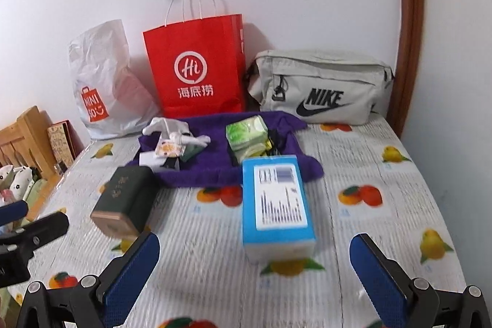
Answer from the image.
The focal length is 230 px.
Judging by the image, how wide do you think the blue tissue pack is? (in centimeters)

~8.6 cm

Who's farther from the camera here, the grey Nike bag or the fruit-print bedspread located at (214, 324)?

the grey Nike bag

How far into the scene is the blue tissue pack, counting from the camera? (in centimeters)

~26.8 cm

